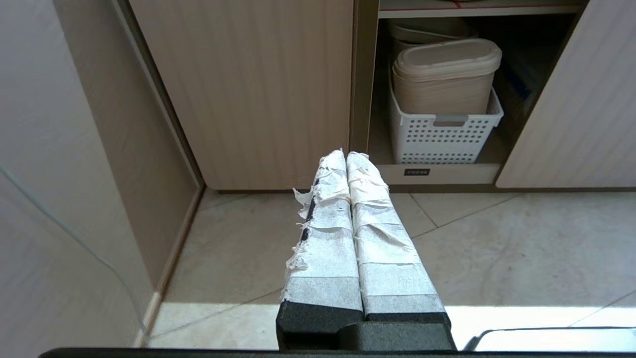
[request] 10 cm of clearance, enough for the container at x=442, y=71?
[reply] no
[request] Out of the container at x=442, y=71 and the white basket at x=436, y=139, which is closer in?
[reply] container
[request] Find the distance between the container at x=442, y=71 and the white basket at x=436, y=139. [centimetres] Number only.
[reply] 18.6
